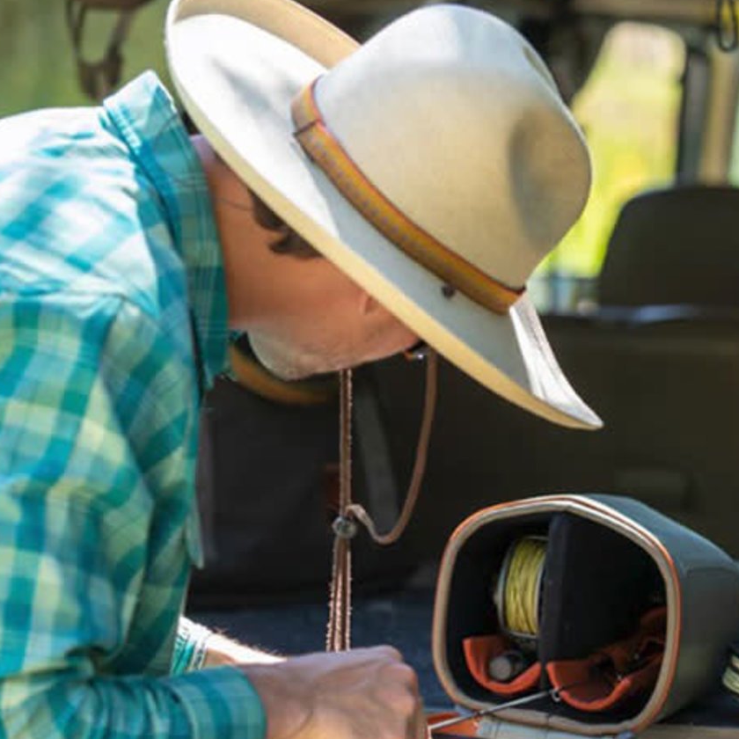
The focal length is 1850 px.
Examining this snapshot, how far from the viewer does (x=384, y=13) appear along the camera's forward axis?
11.6 ft

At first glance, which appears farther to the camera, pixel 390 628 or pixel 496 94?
pixel 390 628

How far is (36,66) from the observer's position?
5355 mm

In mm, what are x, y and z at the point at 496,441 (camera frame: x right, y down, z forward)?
(241, 136, 3504)

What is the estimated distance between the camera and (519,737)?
2.25 meters

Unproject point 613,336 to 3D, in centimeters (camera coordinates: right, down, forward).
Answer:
(46, -6, 349)

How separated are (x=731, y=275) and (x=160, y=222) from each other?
278cm

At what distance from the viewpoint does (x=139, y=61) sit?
3449mm

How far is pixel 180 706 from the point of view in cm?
143

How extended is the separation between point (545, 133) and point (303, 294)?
272 mm

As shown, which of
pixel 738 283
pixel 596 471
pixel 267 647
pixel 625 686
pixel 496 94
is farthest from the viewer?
pixel 738 283

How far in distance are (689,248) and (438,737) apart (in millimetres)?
2143

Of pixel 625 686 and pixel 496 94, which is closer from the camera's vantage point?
pixel 496 94

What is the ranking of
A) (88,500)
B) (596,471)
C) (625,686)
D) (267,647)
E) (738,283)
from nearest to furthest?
1. (88,500)
2. (625,686)
3. (267,647)
4. (596,471)
5. (738,283)

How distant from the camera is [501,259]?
5.38 feet

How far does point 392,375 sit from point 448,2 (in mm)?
833

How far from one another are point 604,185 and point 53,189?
8825mm

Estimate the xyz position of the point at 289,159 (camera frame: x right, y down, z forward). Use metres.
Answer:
(-0.07, -0.18, 1.55)

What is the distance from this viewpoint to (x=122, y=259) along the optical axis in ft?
4.60

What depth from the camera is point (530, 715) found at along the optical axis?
226cm

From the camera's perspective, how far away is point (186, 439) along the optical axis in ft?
4.73

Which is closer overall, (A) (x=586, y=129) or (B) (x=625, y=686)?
(B) (x=625, y=686)

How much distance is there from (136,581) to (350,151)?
16.3 inches
